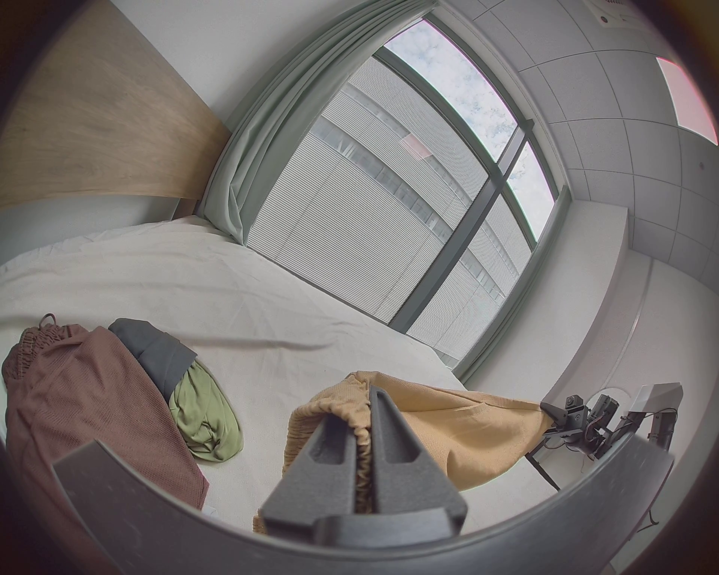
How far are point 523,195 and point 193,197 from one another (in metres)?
2.678

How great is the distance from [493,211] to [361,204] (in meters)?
1.221

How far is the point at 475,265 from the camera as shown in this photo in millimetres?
1557

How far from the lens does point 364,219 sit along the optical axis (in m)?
1.227

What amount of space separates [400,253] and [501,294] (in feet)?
4.424

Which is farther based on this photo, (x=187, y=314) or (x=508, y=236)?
(x=508, y=236)

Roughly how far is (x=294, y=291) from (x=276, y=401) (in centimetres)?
61.5

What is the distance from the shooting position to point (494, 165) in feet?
4.357

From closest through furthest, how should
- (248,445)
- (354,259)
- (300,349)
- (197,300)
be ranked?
(248,445), (197,300), (300,349), (354,259)

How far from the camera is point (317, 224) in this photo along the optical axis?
113.9 cm

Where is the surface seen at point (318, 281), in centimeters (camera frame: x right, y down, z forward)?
(-26.8, -4.2, 126.9)

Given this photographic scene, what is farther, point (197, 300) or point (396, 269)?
point (396, 269)

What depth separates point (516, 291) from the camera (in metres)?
1.673

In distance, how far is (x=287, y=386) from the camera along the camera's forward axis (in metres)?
0.380

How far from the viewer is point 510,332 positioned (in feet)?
5.478

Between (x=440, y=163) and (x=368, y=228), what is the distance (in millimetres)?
778

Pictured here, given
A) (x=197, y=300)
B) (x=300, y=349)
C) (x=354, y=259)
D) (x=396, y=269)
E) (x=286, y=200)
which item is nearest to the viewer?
(x=197, y=300)

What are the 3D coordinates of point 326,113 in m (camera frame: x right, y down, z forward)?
(-0.193, -1.038, 0.906)

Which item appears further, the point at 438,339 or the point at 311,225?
the point at 438,339

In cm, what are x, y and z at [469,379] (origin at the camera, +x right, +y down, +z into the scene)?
(117.2, 97.2, 176.6)

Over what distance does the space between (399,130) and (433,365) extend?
5.335 ft

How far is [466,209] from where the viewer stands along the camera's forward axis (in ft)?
4.808

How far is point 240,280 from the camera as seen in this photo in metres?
0.632
